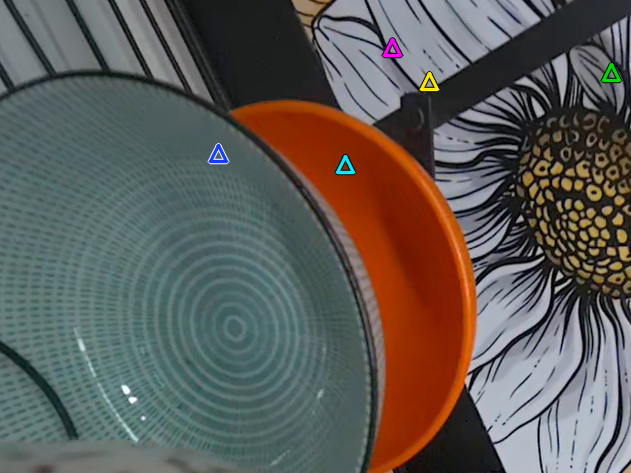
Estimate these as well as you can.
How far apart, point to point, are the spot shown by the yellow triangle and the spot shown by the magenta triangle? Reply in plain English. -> It comes to 1.0 inches.
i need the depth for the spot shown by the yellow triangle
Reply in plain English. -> 14.8 inches.
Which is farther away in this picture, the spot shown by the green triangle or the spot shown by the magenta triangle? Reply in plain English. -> The spot shown by the magenta triangle, it's more distant.
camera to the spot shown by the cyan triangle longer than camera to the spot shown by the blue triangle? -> yes
